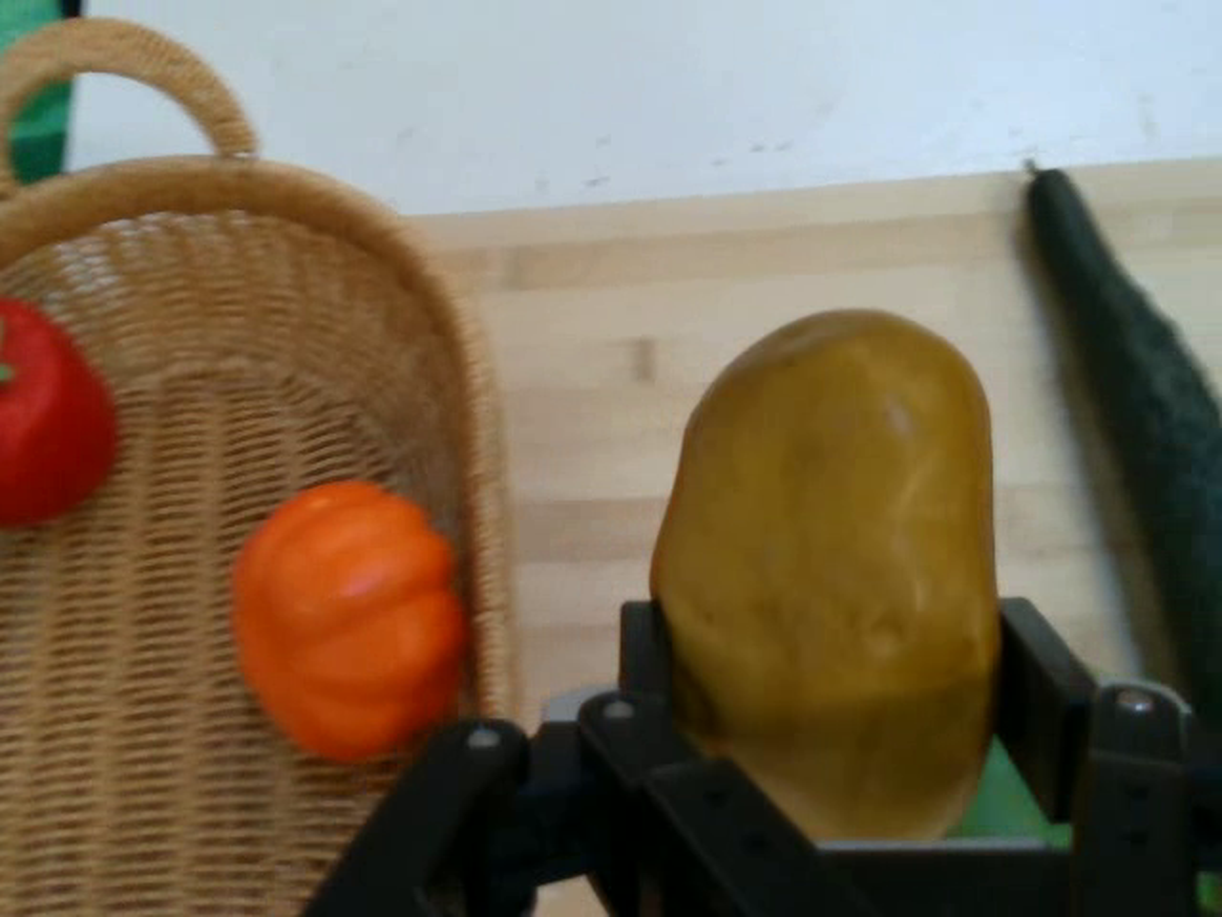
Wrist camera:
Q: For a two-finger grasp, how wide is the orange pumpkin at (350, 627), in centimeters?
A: Approximately 6.7cm
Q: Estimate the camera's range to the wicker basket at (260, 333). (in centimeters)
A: Approximately 45.4cm
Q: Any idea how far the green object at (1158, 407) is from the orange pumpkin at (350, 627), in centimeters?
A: Approximately 26.0cm
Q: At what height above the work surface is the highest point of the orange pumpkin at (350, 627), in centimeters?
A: Approximately 7.8cm
